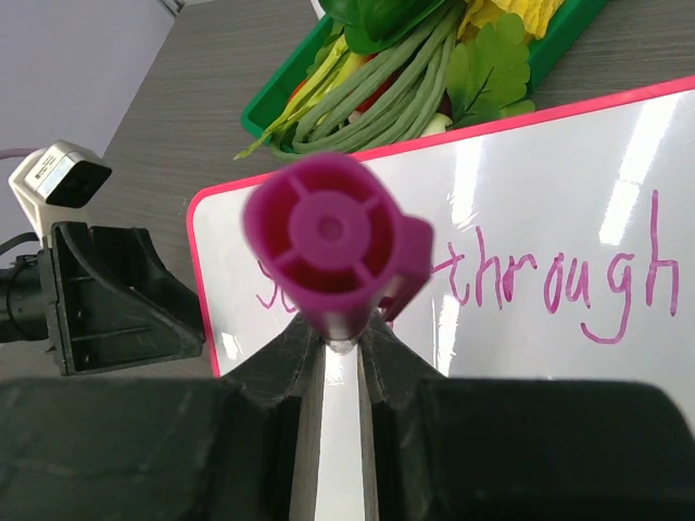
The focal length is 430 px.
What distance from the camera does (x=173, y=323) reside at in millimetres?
279

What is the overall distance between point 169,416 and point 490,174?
210mm

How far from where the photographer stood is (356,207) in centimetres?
6.1

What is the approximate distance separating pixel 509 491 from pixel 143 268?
0.333 m

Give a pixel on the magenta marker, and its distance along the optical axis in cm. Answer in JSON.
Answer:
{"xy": [325, 244], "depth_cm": 6.1}

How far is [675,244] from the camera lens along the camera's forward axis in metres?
0.190

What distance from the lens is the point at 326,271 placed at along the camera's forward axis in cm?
6.1

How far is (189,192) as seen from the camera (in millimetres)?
557

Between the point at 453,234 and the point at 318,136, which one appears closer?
the point at 453,234

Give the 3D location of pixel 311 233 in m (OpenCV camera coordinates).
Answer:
(-0.005, -0.004, 0.061)

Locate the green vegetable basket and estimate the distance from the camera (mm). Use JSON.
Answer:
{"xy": [270, 106], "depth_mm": 473}

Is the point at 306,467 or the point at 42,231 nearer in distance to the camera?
the point at 306,467

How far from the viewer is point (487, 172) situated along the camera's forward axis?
0.216 meters

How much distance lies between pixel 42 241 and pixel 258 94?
27.7 centimetres

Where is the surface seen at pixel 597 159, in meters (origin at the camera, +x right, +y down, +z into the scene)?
(0.116, -0.047, 0.197)

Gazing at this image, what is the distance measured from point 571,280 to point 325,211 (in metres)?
0.187

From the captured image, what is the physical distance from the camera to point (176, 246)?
0.529 meters

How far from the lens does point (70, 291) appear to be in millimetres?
270

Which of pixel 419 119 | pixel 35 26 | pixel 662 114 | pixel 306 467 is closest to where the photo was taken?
pixel 306 467
